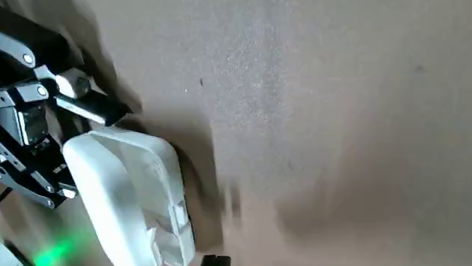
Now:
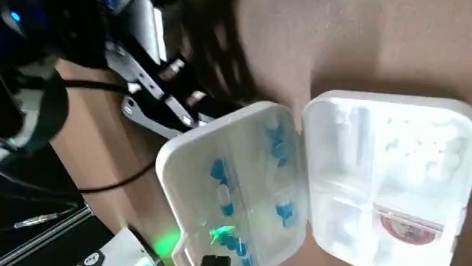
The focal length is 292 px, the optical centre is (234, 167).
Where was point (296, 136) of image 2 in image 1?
hidden
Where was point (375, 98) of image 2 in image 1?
[122, 134]
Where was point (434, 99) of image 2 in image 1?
[151, 138]
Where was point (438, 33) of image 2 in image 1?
[148, 98]
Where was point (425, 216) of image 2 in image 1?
[167, 213]
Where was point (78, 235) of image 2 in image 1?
out of view
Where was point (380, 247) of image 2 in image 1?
[156, 238]
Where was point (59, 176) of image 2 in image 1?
out of view
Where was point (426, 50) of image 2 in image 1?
[146, 107]
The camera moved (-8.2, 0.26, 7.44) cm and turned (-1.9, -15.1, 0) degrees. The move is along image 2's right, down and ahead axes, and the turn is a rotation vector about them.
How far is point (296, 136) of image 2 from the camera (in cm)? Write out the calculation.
Match in image 1: hidden, so can't triangulate
Depth: about 16.9 cm
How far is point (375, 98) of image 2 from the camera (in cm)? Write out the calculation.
Match in image 1: (122, 134)
Lens distortion: small
Corrected for the turn = (122, 134) rotated by (1.9, 15.1, 0) degrees = (204, 126)
Shift in x = 204 - 375 = -171 px
Pixels from centre = 204 - 234 = -30 px
Depth = (focal length * move right - pixels from centre * move ahead) / shift = (292 * (-8.2) - (-30) * 7.44) / (-171) = (-2394.4 - (-223.2)) / (-171) = -2171.2 / (-171) = 12.7 cm
